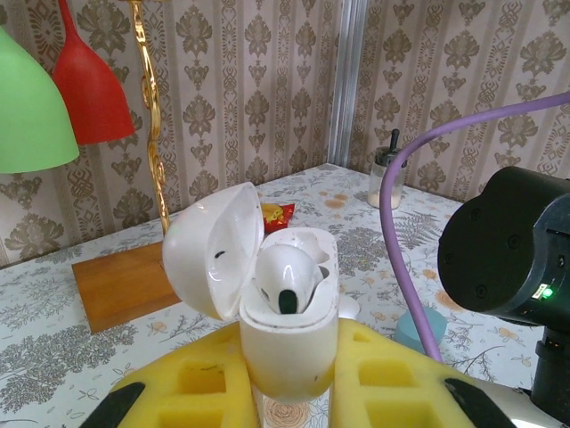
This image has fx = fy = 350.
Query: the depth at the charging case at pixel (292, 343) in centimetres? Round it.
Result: ~6 cm
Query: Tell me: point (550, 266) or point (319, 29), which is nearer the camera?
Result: point (550, 266)
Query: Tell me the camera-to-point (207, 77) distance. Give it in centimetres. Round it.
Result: ~60 cm
